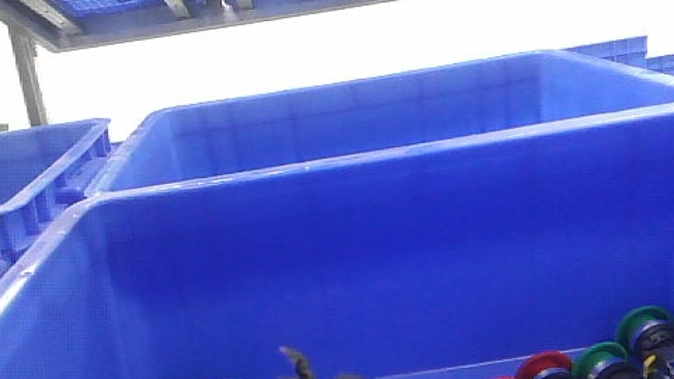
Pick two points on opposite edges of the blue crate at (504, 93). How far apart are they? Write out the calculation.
Real span ~ 42.5 cm
Edges: (116, 155), (647, 72)
Span in pixels = sqrt((647 - 116)**2 + (155 - 72)**2) = 537 px
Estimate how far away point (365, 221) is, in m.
0.43
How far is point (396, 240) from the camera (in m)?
0.44
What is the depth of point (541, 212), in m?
0.44
